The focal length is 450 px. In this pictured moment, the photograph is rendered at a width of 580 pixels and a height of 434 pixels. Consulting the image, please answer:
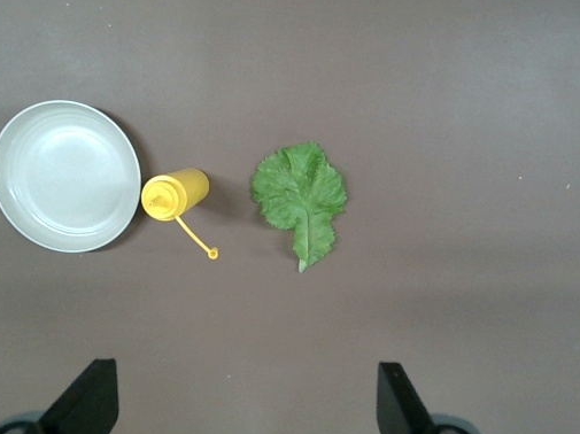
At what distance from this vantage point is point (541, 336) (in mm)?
629

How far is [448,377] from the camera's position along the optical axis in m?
0.642

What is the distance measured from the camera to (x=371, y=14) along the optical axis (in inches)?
21.68

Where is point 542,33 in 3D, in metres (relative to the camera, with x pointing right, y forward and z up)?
(0.315, 0.553, 0.229)

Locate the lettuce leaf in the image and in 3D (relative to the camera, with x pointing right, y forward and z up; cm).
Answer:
[300,194], at (1.3, 57.8, 2.9)

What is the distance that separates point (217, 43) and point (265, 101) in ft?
0.312

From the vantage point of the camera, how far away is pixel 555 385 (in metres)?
0.643

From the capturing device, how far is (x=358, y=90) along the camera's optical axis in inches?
22.37

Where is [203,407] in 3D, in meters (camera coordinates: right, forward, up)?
(-0.127, 0.654, -0.280)

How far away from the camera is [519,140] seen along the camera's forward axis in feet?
1.897

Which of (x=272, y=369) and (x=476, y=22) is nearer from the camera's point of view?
(x=476, y=22)

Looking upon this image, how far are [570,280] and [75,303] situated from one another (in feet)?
2.269

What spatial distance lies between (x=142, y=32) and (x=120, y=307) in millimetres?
374

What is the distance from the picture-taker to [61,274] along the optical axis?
619 millimetres

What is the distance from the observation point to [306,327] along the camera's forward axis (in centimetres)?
63.0

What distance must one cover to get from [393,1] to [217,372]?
1.817ft

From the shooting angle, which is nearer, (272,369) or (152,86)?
(152,86)
